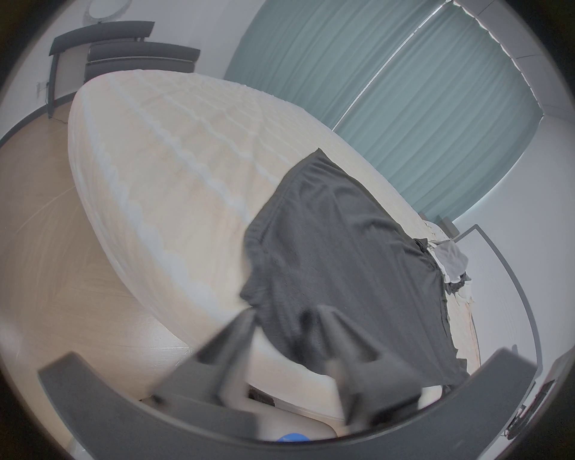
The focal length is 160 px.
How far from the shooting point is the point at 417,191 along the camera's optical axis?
1351mm

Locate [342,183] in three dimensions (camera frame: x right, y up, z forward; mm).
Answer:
(120, 101, 316)

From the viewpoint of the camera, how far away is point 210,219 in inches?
4.72

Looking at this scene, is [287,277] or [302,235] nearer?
[287,277]

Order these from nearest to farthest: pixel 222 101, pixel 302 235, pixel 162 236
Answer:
pixel 162 236 < pixel 302 235 < pixel 222 101

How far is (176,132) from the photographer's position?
15.1 centimetres

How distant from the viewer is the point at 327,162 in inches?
13.64

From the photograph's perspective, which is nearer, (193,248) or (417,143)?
(193,248)

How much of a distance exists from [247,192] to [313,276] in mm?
106

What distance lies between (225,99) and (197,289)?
45.2 cm

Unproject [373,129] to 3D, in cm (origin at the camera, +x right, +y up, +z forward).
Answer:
(84.4, 97.9, 123.2)

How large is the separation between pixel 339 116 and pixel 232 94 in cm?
134.8

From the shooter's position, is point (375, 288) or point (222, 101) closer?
point (375, 288)

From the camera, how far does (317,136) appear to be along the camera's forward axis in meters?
0.552

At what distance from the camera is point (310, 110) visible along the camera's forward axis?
4.490ft

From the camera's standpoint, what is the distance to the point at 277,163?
9.05 inches

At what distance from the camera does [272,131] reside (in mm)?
313

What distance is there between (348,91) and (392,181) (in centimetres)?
101.5

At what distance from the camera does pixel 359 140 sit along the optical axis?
1.345 meters

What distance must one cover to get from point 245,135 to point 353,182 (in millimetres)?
268

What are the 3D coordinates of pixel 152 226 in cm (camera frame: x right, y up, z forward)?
(-10.1, 0.3, 9.4)

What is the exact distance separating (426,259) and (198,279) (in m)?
0.535

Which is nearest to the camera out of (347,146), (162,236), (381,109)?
(162,236)
